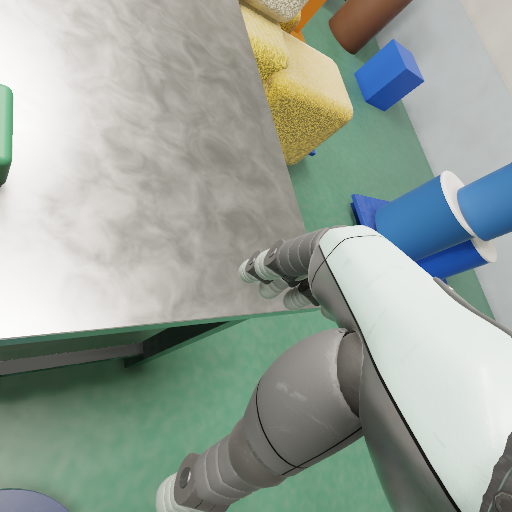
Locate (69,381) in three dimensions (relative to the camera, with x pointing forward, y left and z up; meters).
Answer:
(1.164, 0.582, -0.391)

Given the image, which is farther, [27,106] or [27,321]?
[27,106]

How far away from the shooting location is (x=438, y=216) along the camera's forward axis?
2.190m

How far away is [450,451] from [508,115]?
440.7 cm

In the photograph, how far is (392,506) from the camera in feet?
0.255

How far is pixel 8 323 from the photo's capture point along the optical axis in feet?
1.299

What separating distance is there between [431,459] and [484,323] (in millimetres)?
34

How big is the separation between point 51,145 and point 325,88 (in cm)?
143.8

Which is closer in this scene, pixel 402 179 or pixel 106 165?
pixel 106 165

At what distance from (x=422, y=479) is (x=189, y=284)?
505 millimetres

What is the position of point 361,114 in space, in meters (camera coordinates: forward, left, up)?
(3.437, -0.972, 1.303)

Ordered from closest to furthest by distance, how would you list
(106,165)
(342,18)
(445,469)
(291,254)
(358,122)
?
(445,469) < (291,254) < (106,165) < (358,122) < (342,18)

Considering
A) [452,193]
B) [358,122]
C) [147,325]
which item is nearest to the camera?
[147,325]

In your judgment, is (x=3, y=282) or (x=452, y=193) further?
(x=452, y=193)

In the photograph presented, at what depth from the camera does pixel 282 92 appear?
1.515 m

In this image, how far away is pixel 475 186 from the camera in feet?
7.057

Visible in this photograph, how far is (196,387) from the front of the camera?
1.418 metres

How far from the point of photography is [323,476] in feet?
5.343

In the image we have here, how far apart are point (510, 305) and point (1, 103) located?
13.467 ft

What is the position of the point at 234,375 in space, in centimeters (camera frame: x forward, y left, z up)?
(154.2, 8.9, -49.4)

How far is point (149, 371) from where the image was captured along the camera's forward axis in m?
1.331

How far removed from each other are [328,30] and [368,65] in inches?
22.41

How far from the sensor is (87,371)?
1.206m
